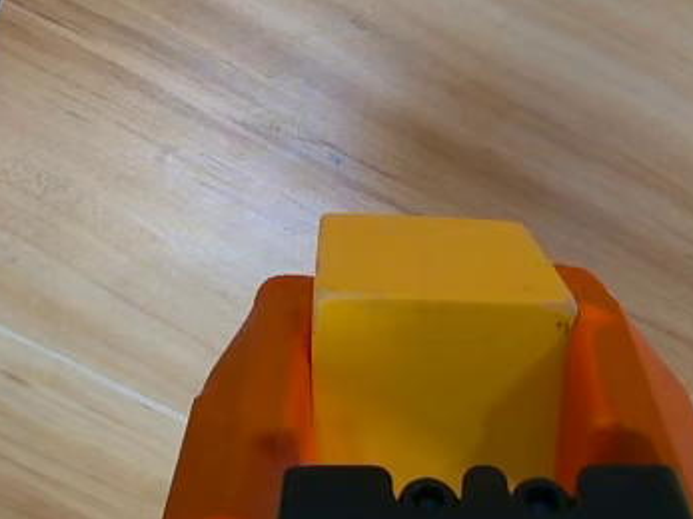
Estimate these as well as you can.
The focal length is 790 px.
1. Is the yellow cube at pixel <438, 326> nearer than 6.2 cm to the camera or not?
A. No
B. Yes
A. No
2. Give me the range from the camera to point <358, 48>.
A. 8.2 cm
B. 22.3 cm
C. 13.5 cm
B. 22.3 cm
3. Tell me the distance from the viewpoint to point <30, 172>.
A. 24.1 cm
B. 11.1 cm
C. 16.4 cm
A. 24.1 cm
